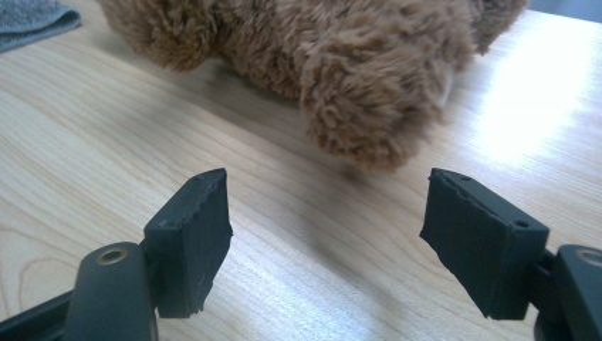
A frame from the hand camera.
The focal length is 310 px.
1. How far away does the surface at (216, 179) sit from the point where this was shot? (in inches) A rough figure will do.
4 in
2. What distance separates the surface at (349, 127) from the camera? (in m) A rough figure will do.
0.13 m
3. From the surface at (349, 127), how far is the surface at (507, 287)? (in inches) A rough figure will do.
3 in
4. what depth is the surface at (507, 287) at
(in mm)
68 mm
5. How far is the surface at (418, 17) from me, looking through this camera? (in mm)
122 mm
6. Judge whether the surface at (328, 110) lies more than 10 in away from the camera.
no
